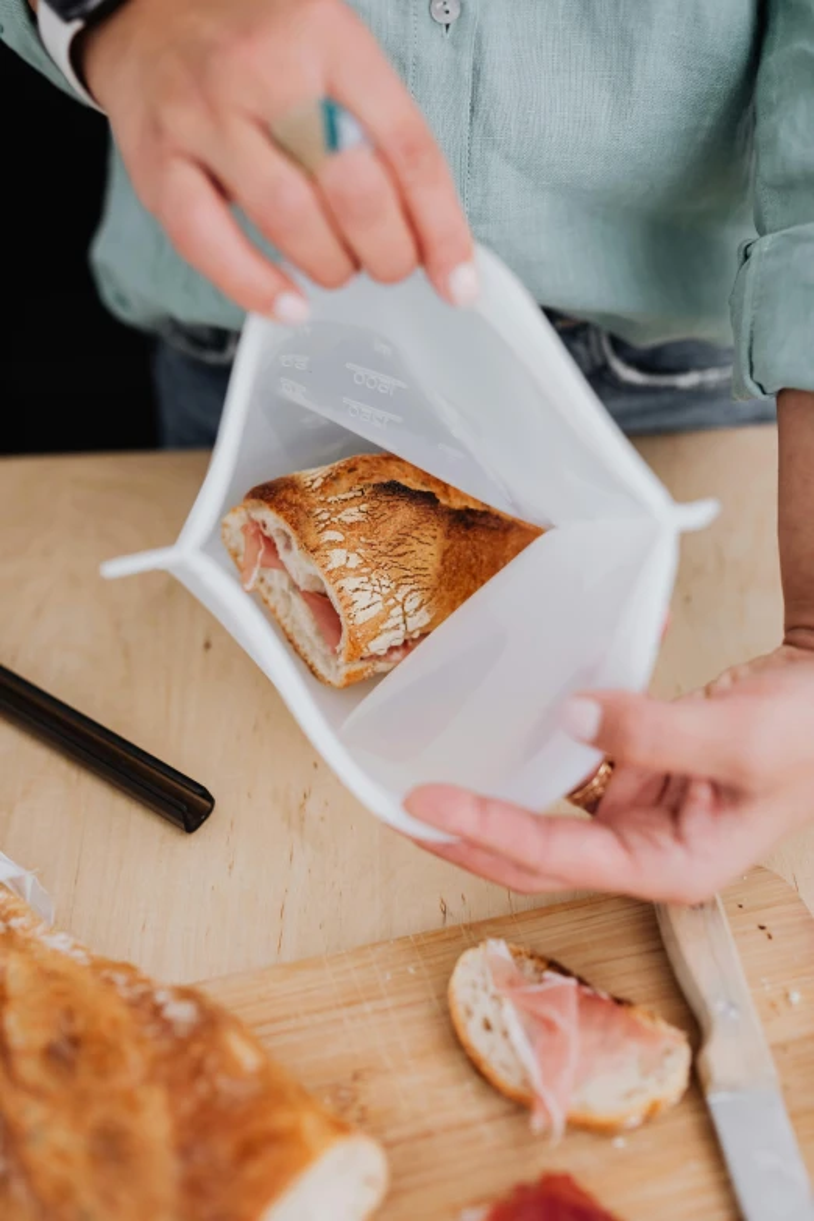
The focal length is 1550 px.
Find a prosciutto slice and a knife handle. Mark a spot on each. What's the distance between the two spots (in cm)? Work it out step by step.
Prosciutto slice: at (566, 1036), depth: about 48.8 cm
Knife handle: at (716, 997), depth: about 49.6 cm
Offset across the image: about 5.0 cm
Depth offset = 49.6 - 48.8 = 0.8 cm
Total distance = sqrt(offset across the image^2 + depth offset^2) = sqrt(5.0^2 + 0.8^2) = 5.1 cm
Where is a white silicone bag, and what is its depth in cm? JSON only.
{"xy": [487, 451], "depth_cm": 51.9}
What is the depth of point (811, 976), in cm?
51.5
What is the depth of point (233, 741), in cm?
60.6
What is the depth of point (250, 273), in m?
0.450
